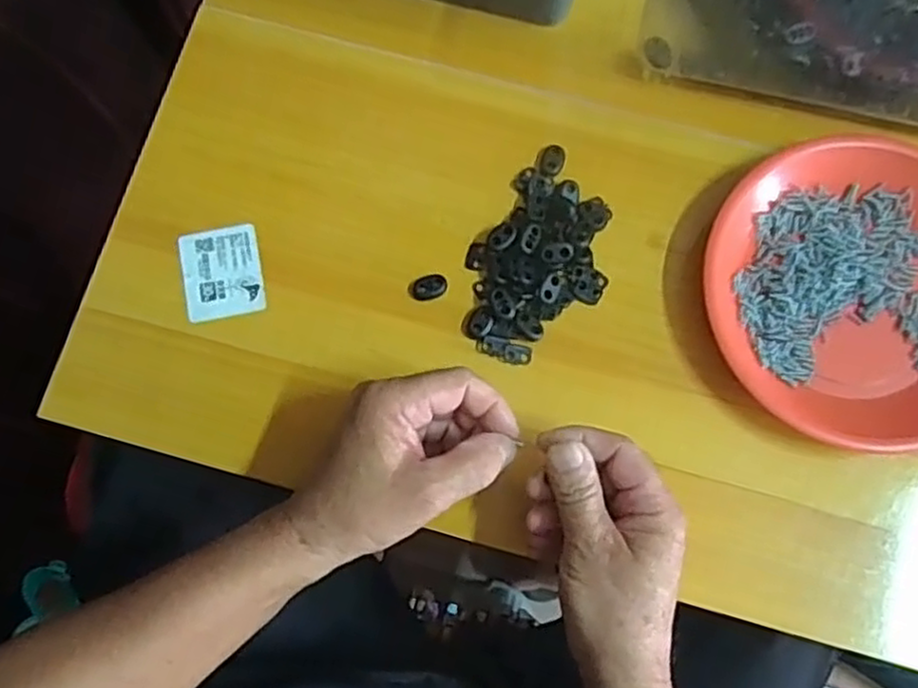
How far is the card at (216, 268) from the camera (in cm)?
46.0
